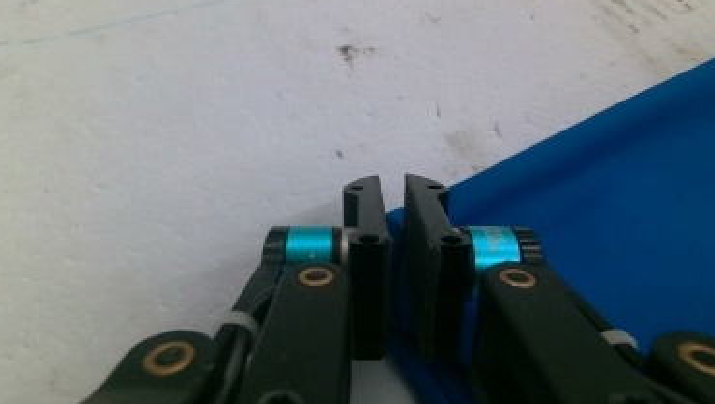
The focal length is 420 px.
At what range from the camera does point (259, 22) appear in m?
0.148

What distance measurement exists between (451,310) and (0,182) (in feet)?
0.376

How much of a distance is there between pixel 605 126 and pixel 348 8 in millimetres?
100

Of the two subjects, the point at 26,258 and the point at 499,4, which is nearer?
the point at 26,258

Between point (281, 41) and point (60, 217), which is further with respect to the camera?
point (281, 41)

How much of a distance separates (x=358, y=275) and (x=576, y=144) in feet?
0.300

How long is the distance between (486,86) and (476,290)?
3.67 inches

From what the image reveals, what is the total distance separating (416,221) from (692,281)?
0.080 metres

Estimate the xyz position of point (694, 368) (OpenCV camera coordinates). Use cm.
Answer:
(4.5, 2.2, 5.5)

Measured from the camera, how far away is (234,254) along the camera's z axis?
0.106 meters

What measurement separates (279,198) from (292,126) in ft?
0.083

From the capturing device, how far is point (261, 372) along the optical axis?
2.07 inches

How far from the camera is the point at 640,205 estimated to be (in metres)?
0.124

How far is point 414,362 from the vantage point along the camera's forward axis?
3.40 inches

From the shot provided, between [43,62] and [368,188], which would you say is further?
[43,62]

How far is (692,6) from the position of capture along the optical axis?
0.199 metres

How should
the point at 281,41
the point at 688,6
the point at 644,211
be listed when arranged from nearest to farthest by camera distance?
the point at 644,211 → the point at 281,41 → the point at 688,6

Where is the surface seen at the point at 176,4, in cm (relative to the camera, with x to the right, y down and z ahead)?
(-6.3, -6.9, 14.6)

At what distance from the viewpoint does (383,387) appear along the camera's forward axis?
88 millimetres

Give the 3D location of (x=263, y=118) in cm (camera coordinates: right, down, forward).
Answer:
(-2.9, -2.5, 12.8)

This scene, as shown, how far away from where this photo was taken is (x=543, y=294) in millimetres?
69

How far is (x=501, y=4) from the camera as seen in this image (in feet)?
0.577

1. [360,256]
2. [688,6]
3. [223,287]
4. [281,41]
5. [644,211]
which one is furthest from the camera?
[688,6]
